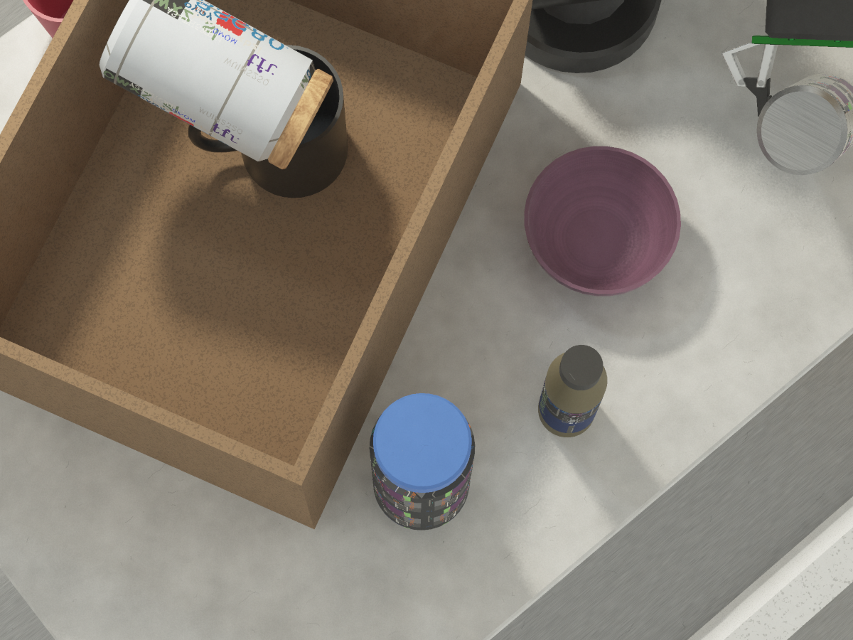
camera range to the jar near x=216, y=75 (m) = 1.26
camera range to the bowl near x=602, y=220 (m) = 1.43
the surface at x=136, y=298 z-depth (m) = 1.41
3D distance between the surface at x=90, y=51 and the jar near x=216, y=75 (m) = 0.14
